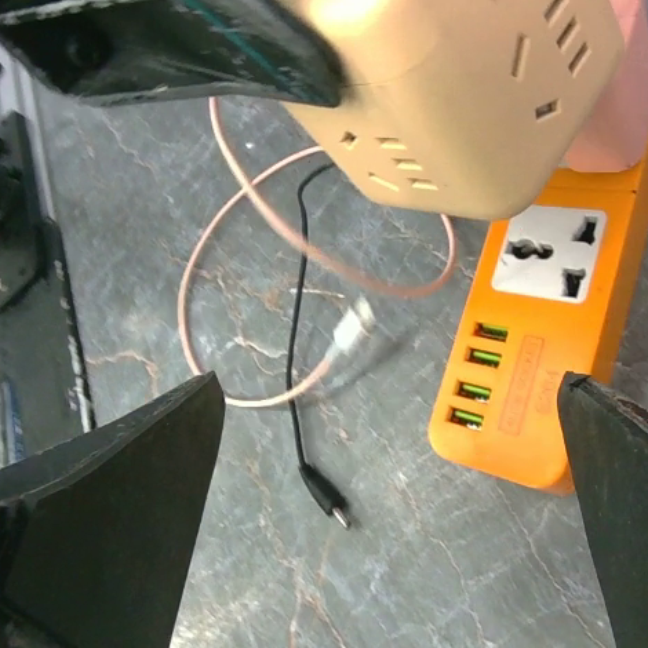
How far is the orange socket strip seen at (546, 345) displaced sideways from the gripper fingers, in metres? Right: 0.051 m
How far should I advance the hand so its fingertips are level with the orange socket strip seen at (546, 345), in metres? Approximately 0.036 m
